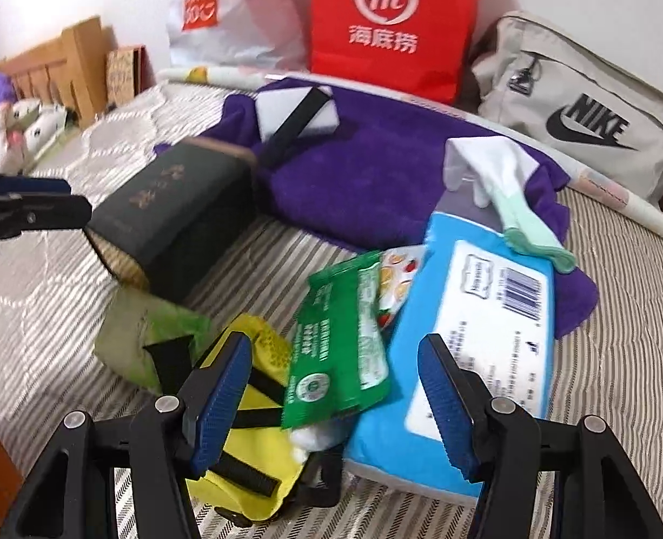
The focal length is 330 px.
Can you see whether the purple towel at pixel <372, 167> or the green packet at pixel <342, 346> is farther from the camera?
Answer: The purple towel.
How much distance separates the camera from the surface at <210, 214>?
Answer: About 20.9 cm.
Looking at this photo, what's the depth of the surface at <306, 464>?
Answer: About 15.1 cm.
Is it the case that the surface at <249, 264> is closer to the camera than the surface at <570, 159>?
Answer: Yes.
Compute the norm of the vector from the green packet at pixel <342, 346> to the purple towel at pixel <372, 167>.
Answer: About 21.4 cm.
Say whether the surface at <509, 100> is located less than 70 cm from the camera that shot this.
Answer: Yes.
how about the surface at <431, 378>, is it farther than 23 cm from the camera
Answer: No.
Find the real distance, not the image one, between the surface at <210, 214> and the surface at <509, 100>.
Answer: About 38.3 cm.
